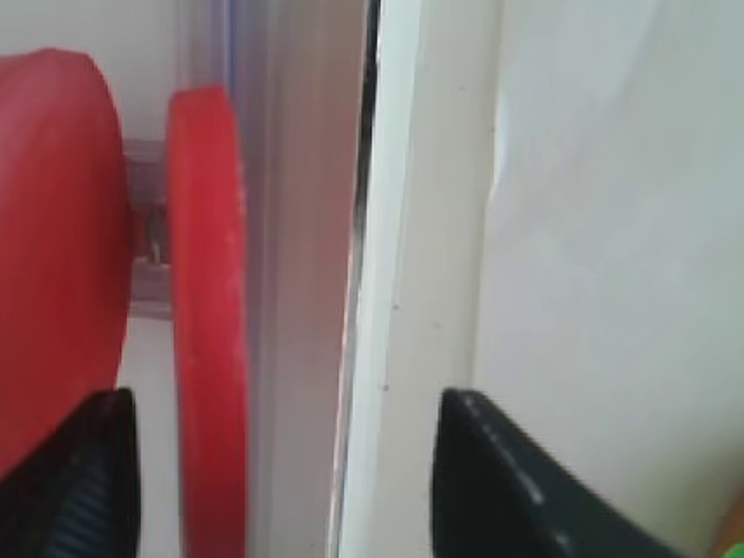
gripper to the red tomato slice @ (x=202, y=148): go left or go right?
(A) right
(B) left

(B) left

